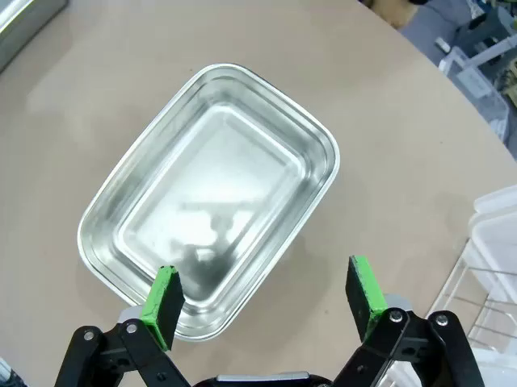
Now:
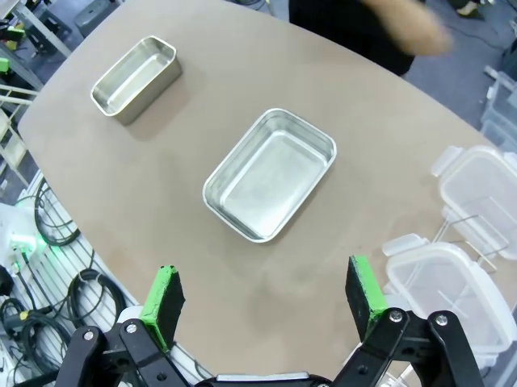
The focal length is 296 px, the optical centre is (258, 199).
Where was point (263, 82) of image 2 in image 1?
[198, 17]
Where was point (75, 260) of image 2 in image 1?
out of view
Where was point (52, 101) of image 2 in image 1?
out of view
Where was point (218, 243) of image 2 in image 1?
[121, 310]
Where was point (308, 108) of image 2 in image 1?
[274, 66]
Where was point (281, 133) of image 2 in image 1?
[225, 108]
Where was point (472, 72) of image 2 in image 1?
[424, 41]
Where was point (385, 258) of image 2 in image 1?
hidden
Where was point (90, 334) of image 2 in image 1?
on the gripper
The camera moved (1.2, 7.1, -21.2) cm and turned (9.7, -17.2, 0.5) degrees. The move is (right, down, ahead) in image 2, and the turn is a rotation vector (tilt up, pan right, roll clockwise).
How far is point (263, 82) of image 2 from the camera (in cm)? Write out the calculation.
Same point in image 1: (198, 17)
Lens distortion: too large to triangulate
Estimated depth ≈ 50.8 cm
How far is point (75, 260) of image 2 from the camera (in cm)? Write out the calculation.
Same point in image 1: out of view, so can't triangulate
Estimated depth ≈ 64.6 cm
